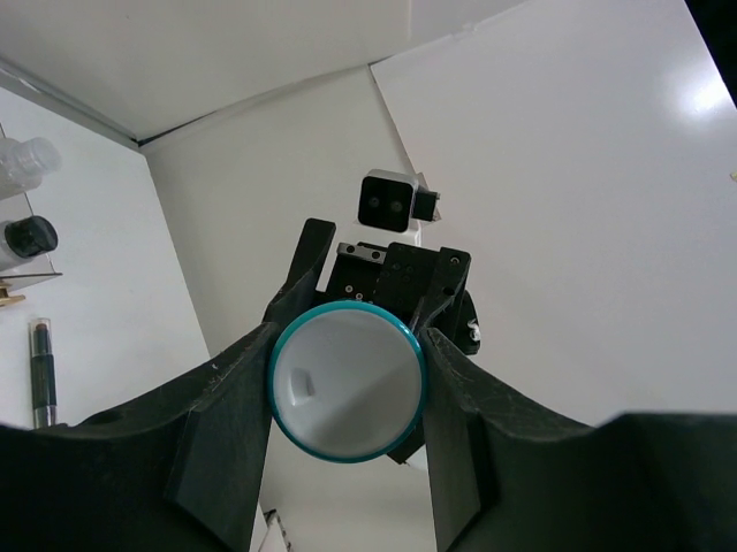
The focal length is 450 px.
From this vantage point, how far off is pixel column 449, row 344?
Approx. 12.4 cm
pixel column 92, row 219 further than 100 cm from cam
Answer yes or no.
No
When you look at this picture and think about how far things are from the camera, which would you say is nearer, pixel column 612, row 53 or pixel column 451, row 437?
Pixel column 451, row 437
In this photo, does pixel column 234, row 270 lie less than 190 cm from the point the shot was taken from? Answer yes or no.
Yes
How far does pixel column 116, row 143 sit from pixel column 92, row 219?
Approx. 19.6 cm
